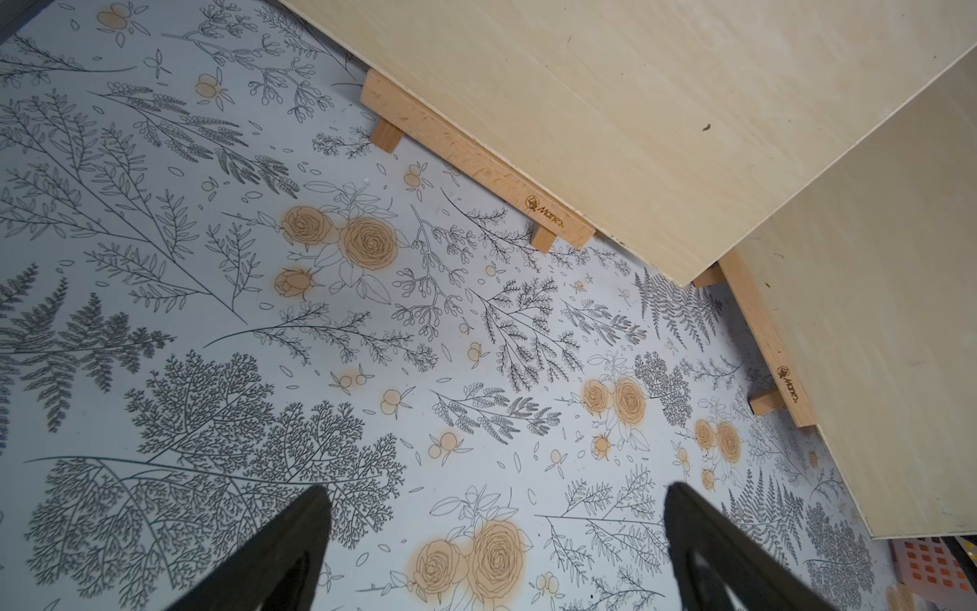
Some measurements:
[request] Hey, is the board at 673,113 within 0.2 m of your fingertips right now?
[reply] No.
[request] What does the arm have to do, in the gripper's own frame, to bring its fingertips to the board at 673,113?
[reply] 0.122 m to the right, 0.091 m up, 0.201 m forward.
